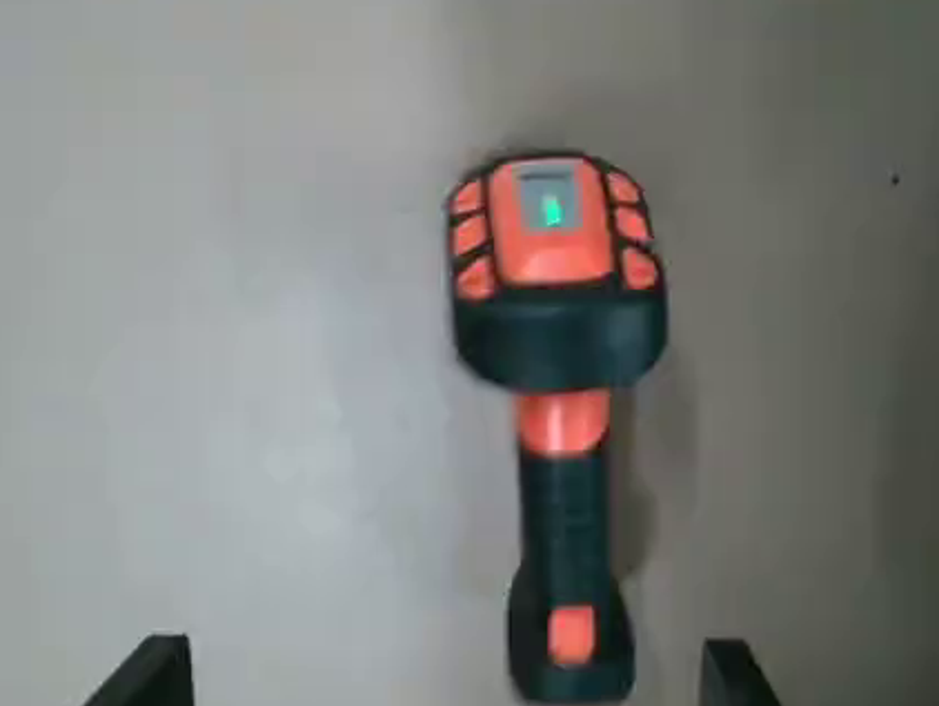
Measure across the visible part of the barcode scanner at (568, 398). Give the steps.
True span ≈ 19.6 cm
Edges: (544, 155), (598, 700)
Span in the image = sqrt((598 - 544)^2 + (700 - 155)^2) = 548 px
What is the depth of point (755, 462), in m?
0.363
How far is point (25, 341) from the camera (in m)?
0.352
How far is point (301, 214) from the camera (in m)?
0.338
